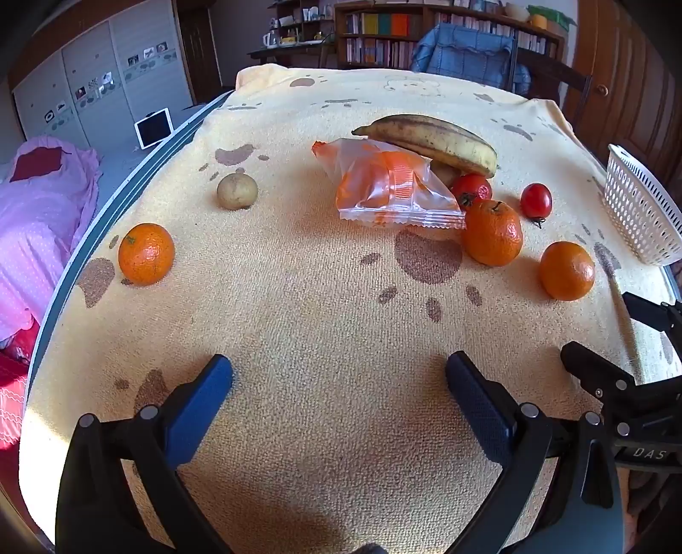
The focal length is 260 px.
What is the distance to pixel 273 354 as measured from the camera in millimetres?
112

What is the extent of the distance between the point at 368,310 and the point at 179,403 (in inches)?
3.63

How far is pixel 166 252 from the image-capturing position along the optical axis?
132 mm

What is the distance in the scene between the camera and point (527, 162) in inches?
8.33

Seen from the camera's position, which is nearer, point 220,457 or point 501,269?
point 220,457

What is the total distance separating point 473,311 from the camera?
4.87 inches

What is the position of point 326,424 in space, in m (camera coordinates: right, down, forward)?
(-0.005, 0.058, 0.095)

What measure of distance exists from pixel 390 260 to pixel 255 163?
0.150m

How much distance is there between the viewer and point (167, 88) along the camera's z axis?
205.8 cm

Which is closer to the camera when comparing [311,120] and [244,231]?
[244,231]

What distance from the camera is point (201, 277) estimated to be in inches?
5.46

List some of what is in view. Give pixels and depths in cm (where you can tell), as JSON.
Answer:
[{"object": "white-framed tablet", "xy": [154, 127], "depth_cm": 90.7}, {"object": "small brownish round fruit", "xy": [237, 191], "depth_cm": 15.6}, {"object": "blue quilted cover", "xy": [464, 56]}, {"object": "pink bedspread", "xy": [38, 222]}]

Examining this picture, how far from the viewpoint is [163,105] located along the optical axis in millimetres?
2179

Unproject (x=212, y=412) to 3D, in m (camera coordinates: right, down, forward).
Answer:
(-0.049, 0.051, 0.084)

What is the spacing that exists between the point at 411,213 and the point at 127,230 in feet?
0.689

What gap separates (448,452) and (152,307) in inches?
6.68

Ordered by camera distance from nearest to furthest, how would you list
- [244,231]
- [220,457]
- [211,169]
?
[220,457] < [244,231] < [211,169]

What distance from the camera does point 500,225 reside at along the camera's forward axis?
117 mm
